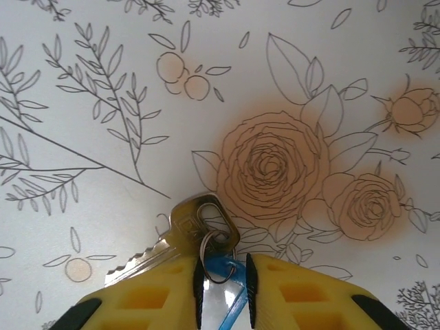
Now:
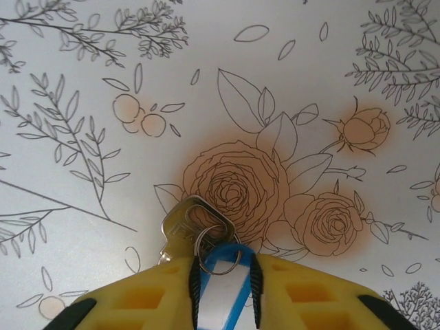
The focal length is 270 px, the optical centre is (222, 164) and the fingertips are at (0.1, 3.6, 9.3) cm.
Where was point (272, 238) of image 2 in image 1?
[307, 217]
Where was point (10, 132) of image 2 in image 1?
[50, 83]
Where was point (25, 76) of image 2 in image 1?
[69, 25]
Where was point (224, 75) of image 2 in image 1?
[274, 41]
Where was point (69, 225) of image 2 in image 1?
[101, 186]
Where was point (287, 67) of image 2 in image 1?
[339, 36]
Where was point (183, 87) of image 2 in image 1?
[231, 50]
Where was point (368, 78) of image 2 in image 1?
[423, 56]
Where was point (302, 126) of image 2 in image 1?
[349, 101]
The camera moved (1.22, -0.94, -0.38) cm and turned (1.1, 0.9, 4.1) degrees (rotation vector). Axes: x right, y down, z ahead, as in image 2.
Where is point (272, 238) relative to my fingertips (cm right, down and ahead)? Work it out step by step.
Same point in image 1: (307, 217)
Lens distortion: small
With the camera's turn undone = (307, 217) rotated by (-1.1, -0.9, -4.1) degrees = (306, 216)
Parallax in x = 306 − 272 = 34 px
Pixels from centre = 306 − 222 = 84 px
Depth = (focal length × move right − pixels from centre × move ahead) ÷ parallax = (270 × 1.22 − 84 × (-0.38)) ÷ 34 = (329.4 − (-31.92)) ÷ 34 = 361.32 ÷ 34 = 10.6 cm
Right of the camera = (x − centre x) × depth ÷ focal length = (272 − 222) × 10.6 ÷ 270 = 2.0 cm
Down from the camera = (y − centre y) × depth ÷ focal length = (238 − 164) × 10.6 ÷ 270 = 2.9 cm
From the fingertips = (right, down, depth) − fingertips = (2.0, 2.9, 10.6) − (0.1, 3.6, 9.3) = (1.9, -0.7, 1.3) cm
Is that point where the fingertips would close? maybe
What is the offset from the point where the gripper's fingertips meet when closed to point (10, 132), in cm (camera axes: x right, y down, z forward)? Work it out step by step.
Same point in image 1: (50, 83)
Lens distortion: small
With the camera's turn undone = (50, 83) rotated by (-1.1, -0.9, -4.1) degrees = (40, 100)
Parallax in y = 100 − 132 = -32 px
Pixels from centre = 100 − 164 = -64 px
Depth = (focal length × move down − pixels from centre × move ahead) ÷ parallax = (270 × (-0.94) − (-64) × (-0.38)) ÷ (-32) = (-253.8 − 24.32) ÷ (-32) = -278.12 ÷ (-32) = 8.7 cm
Right of the camera = (x − centre x) × depth ÷ focal length = (10 − 222) × 8.7 ÷ 270 = -6.8 cm
Down from the camera = (y − centre y) × depth ÷ focal length = (132 − 164) × 8.7 ÷ 270 = -1.0 cm
From the fingertips = (right, down, depth) − fingertips = (-6.8, -1.0, 8.7) − (0.1, 3.6, 9.3) = (-6.9, -4.6, -0.6) cm
Is that point where the fingertips would close? no
